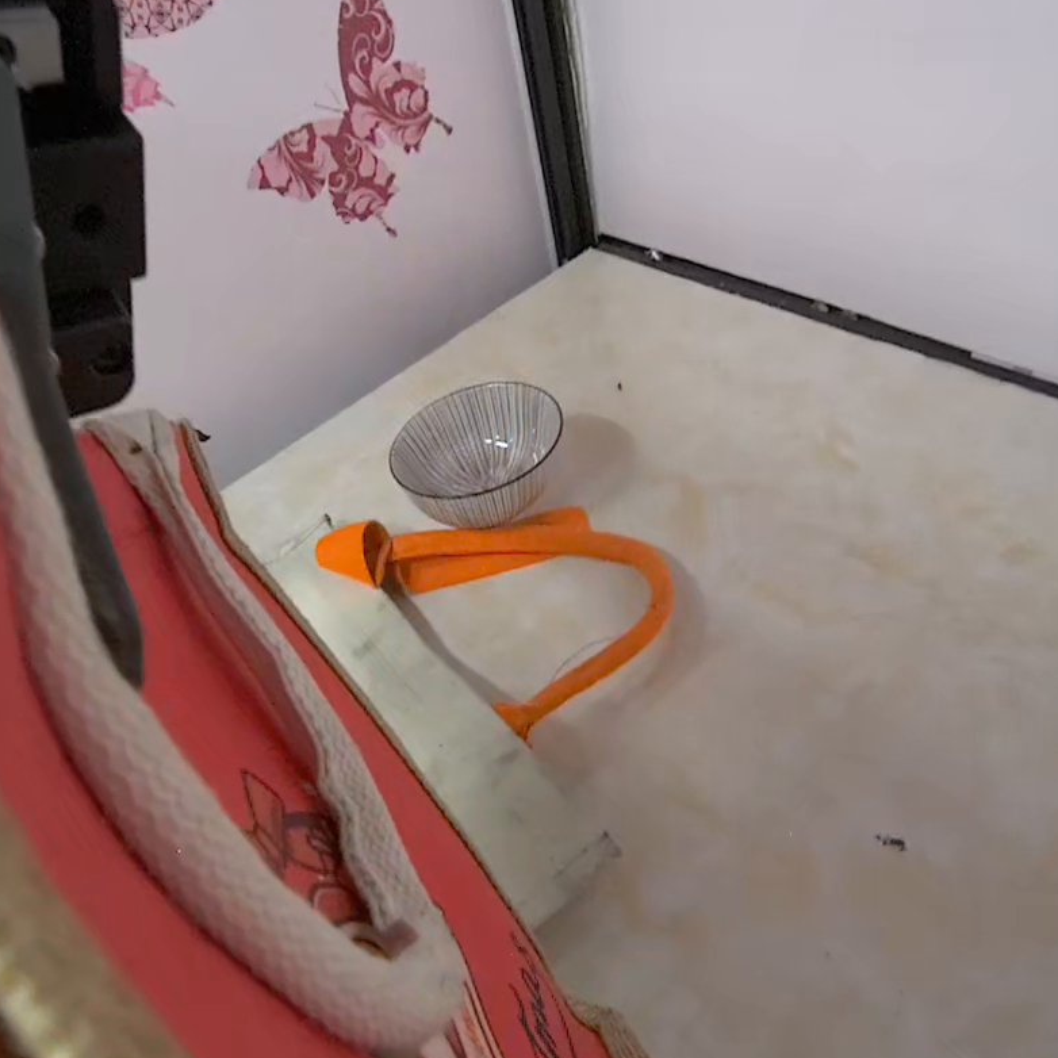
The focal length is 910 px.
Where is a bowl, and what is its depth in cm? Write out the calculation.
Location: (470, 455)
Opposite edges: (402, 427), (547, 472)
Size in the image = sqrt((547 - 402)^2 + (472 - 427)^2) = 152 px
Real size ≈ 10.3 cm
Depth = focal length * real size / size in the image = 910 * 10.3 / 152 = 61.7 cm
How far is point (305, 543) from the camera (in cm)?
67.3
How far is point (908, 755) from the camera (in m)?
0.427
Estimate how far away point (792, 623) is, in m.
0.498
